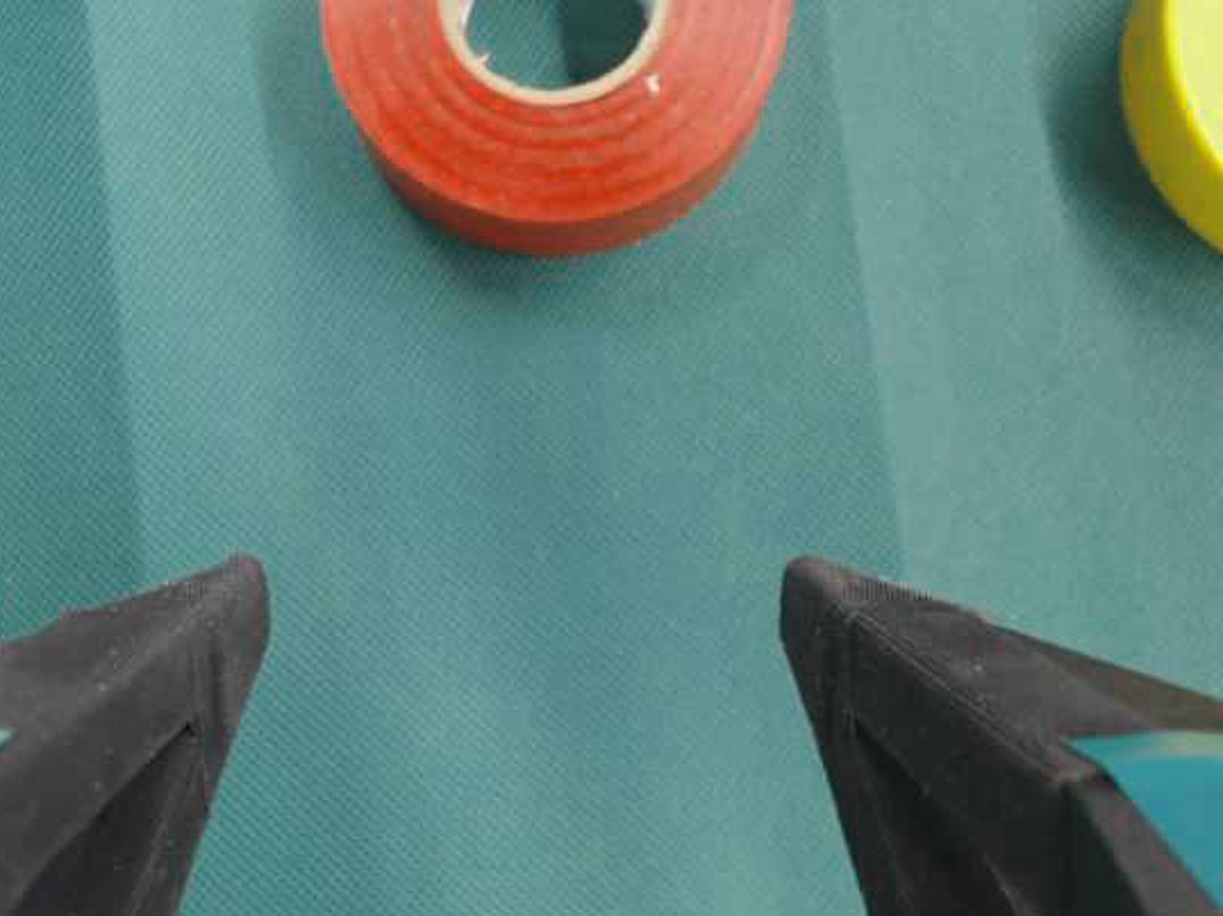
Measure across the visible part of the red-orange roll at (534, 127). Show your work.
True span ~ 6.2 cm
Edge pixels: (360, 127), (755, 127)
Span in the image = 755 - 360 = 395 px
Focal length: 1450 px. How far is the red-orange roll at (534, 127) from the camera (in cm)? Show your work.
Distance from the camera = focal length * true span / span in the image = 1450 * 6.2 / 395 = 22.8 cm
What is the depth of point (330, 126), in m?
0.246
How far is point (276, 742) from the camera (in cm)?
23.5
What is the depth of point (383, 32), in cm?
22.8
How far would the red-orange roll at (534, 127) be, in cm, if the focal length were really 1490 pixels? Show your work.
Distance from the camera = focal length * true span / span in the image = 1490 * 6.2 / 395 = 23.4 cm
